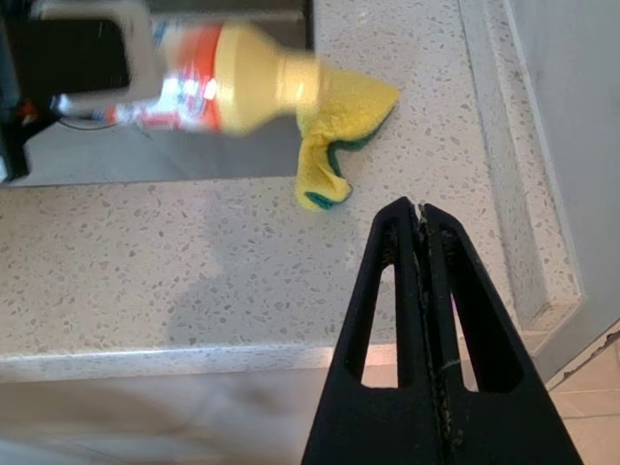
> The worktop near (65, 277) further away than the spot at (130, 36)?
Yep.
